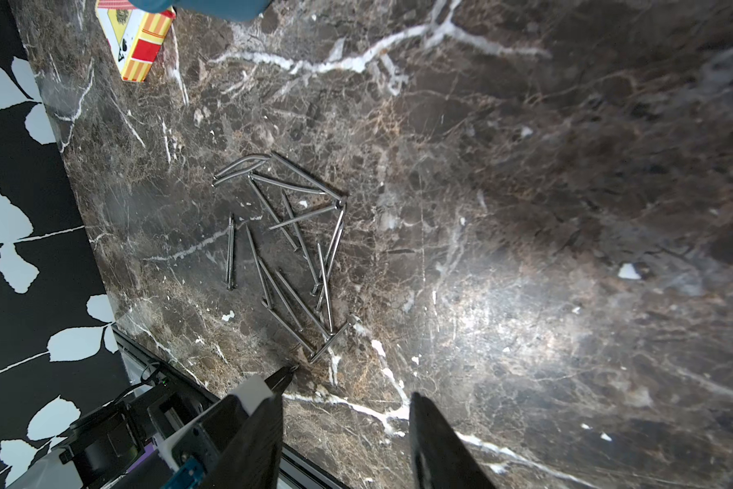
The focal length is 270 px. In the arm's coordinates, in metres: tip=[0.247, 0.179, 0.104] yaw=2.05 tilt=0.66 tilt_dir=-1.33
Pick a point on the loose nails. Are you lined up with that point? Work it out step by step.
Loose nails: pixel (305, 252)
Going straight down, the gripper lands at: (435, 301)
Gap right in the picture ~ -0.100 m
Gap up in the picture ~ 0.010 m
Picture right, in the arm's axes = (cos(yaw), sin(yaw)) = (cos(2.05), sin(2.05)) = (-0.461, 0.887)
Picture up, in the arm's axes = (-sin(yaw), cos(yaw)) = (-0.887, -0.461)
Move = gap right * picture right + gap up * picture up = -0.100 * (-0.461, 0.887) + 0.010 * (-0.887, -0.461) = (0.037, -0.093) m
Target = tip + move = (0.247, 0.179) + (0.037, -0.093) = (0.284, 0.086) m
Distance to move = sqrt(0.037**2 + (-0.093)**2) = 0.100 m
Lined up (within 0.02 m)? 0.100 >= 0.02, so no
